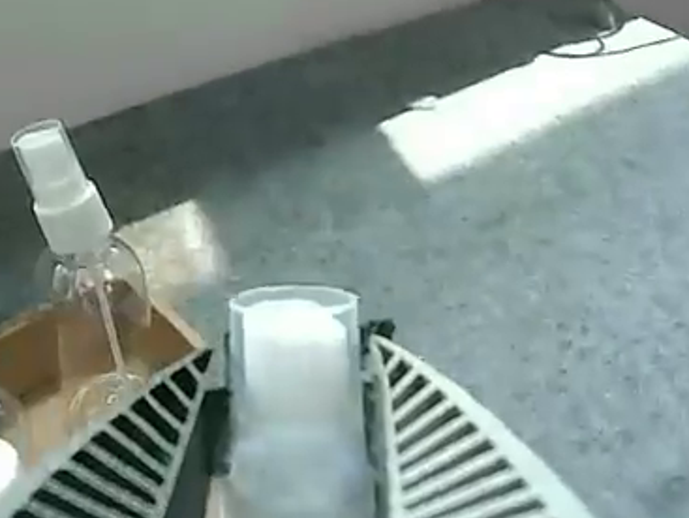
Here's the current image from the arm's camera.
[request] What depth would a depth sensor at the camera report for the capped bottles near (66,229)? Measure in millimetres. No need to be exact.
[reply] Around 274 millimeters
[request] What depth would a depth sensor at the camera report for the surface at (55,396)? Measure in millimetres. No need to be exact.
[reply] Around 360 millimeters
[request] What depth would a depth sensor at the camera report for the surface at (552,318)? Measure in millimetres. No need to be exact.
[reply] Around 428 millimeters
